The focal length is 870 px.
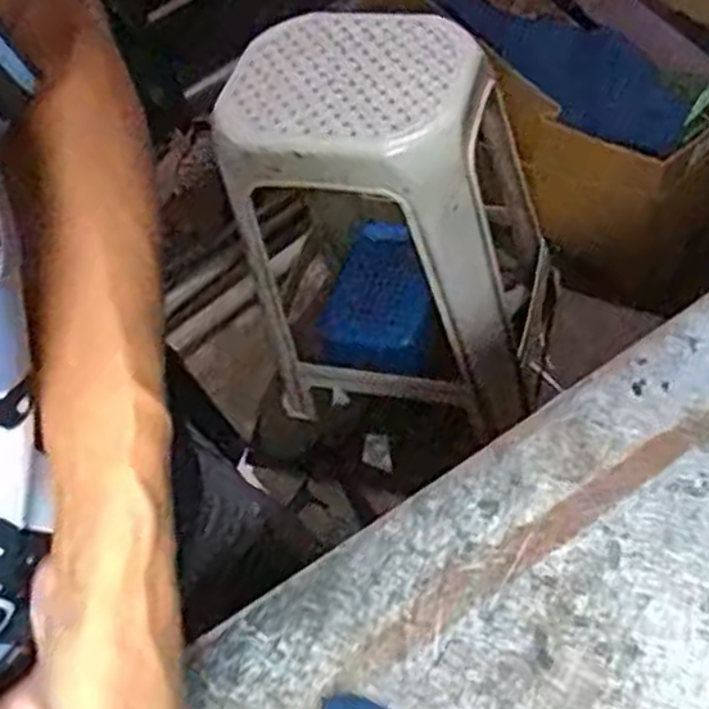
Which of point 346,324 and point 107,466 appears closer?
point 107,466

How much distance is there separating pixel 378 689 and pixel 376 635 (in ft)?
0.07

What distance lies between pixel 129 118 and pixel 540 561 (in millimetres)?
278

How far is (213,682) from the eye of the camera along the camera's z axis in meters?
0.42

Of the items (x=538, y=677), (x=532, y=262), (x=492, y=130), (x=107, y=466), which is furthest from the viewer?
(x=532, y=262)

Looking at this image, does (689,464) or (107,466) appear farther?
(689,464)

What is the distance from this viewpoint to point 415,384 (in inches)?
53.54

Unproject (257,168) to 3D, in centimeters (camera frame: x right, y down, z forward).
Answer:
(-11.8, -23.1, 107.8)

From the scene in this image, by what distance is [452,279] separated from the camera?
1127 mm

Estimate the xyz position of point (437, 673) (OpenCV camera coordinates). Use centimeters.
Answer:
(3.9, 14.2, 40.6)

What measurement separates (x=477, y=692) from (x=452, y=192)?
744mm

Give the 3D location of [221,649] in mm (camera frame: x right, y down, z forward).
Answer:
(-59, 134, 426)

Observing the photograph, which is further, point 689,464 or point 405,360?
point 405,360

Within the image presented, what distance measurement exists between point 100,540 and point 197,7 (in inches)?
64.00

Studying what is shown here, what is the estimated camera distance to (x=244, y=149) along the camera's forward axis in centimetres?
105.4

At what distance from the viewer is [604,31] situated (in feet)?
5.04

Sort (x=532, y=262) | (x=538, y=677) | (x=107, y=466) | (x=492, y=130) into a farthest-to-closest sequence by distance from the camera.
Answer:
(x=532, y=262) → (x=492, y=130) → (x=538, y=677) → (x=107, y=466)

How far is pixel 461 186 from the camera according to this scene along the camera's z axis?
41.53 inches

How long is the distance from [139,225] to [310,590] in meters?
0.19

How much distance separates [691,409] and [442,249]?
0.69 meters

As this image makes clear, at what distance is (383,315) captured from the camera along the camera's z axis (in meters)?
1.53

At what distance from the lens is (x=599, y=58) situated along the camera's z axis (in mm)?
1540

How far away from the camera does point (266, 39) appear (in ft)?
3.73
